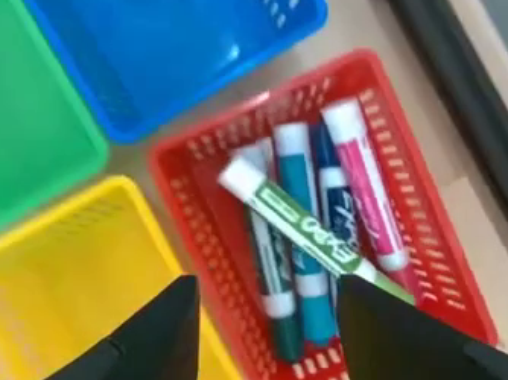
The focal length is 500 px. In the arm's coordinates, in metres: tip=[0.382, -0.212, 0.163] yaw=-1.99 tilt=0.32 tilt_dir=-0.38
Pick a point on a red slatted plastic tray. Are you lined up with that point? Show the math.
Red slatted plastic tray: at (447, 272)
Where the gripper would land: (243, 228)
Gap right in the picture ≈ 0.098 m
Gap up in the picture ≈ -0.019 m
Picture right, in the arm's axes = (cos(yaw), sin(yaw)) = (cos(-1.99), sin(-1.99)) = (-0.407, -0.913)
Picture up, in the arm's axes = (-sin(yaw), cos(yaw)) = (0.913, -0.407)
Move = gap right * picture right + gap up * picture up = 0.098 * (-0.407, -0.913) + (-0.019) * (0.913, -0.407) = (-0.057, -0.082) m
New position = tip + move = (0.382, -0.212) + (-0.057, -0.082) = (0.325, -0.294) m
Length of the move = sqrt((-0.057)^2 + (-0.082)^2) = 0.100 m
Lined up (within 0.02 m)? 0.100 >= 0.02, so no
